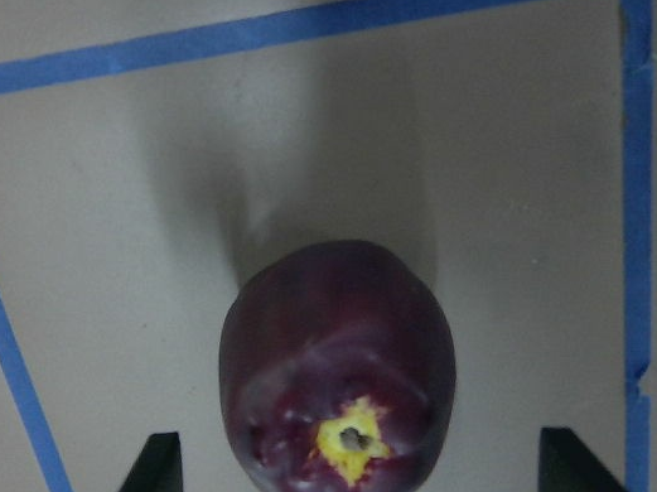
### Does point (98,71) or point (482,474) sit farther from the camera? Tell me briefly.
The farther one is point (482,474).

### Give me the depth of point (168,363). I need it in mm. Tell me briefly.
202 millimeters, roughly.

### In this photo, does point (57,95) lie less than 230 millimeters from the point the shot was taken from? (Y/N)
Y

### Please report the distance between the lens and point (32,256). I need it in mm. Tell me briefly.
I'd estimate 186 millimeters.

